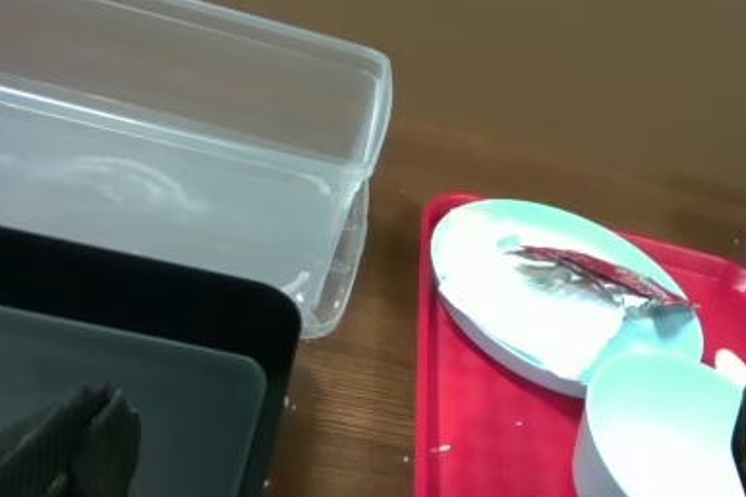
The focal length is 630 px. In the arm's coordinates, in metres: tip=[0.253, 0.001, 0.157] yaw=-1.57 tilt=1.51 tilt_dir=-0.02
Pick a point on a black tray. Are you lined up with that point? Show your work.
Black tray: pixel (10, 349)
Going straight down, the gripper lands: below the picture
Gap right in the picture ≈ -0.145 m
Gap up in the picture ≈ 0.138 m
Picture right, in the arm's axes = (cos(yaw), sin(yaw)) = (cos(-1.57), sin(-1.57)) = (0.001, -1.000)
Picture up, in the arm's axes = (-sin(yaw), cos(yaw)) = (1.000, 0.001)
Move = gap right · picture right + gap up · picture up = -0.145 · (0.001, -1.000) + 0.138 · (1.000, 0.001) = (0.138, 0.145) m
Target = tip + move = (0.253, 0.001) + (0.138, 0.145) = (0.391, 0.146) m
Distance to move = √(0.138² + 0.145²) = 0.200 m
Lined up (within 0.02 m)? 0.200 ≥ 0.02, so no
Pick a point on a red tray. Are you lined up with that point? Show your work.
Red tray: pixel (445, 447)
Going straight down, the gripper lands: below the picture
Gap right in the picture ≈ 0.055 m
Gap up in the picture ≈ 0.133 m
Picture right, in the arm's axes = (cos(yaw), sin(yaw)) = (cos(-1.57), sin(-1.57)) = (0.001, -1.000)
Picture up, in the arm's axes = (-sin(yaw), cos(yaw)) = (1.000, 0.001)
Move = gap right · picture right + gap up · picture up = 0.055 · (0.001, -1.000) + 0.133 · (1.000, 0.001) = (0.133, -0.055) m
Target = tip + move = (0.253, 0.001) + (0.133, -0.055) = (0.386, -0.054) m
Distance to move = √(0.133² + (-0.055)²) = 0.144 m
Lined up (within 0.02 m)? 0.144 ≥ 0.02, so no
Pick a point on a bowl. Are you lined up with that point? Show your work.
Bowl: pixel (656, 436)
Going straight down, the gripper lands: below the picture
Gap right in the picture ≈ 0.169 m
Gap up in the picture ≈ 0.158 m
Picture right, in the arm's axes = (cos(yaw), sin(yaw)) = (cos(-1.57), sin(-1.57)) = (0.001, -1.000)
Picture up, in the arm's axes = (-sin(yaw), cos(yaw)) = (1.000, 0.001)
Move = gap right · picture right + gap up · picture up = 0.169 · (0.001, -1.000) + 0.158 · (1.000, 0.001) = (0.158, -0.169) m
Target = tip + move = (0.253, 0.001) + (0.158, -0.169) = (0.411, -0.168) m
Distance to move = √(0.158² + (-0.169)²) = 0.231 m
Lined up (within 0.02 m)? 0.231 ≥ 0.02, so no
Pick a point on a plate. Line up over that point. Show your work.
Plate: pixel (491, 279)
Going straight down, the gripper lands: below the picture
Gap right in the picture ≈ 0.083 m
Gap up in the picture ≈ 0.256 m
Picture right, in the arm's axes = (cos(yaw), sin(yaw)) = (cos(-1.57), sin(-1.57)) = (0.001, -1.000)
Picture up, in the arm's axes = (-sin(yaw), cos(yaw)) = (1.000, 0.001)
Move = gap right · picture right + gap up · picture up = 0.083 · (0.001, -1.000) + 0.256 · (1.000, 0.001) = (0.256, -0.083) m
Target = tip + move = (0.253, 0.001) + (0.256, -0.083) = (0.509, -0.082) m
Distance to move = √(0.256² + (-0.083)²) = 0.269 m
Lined up before the move (within 0.02 m)? 0.269 ≥ 0.02, so no
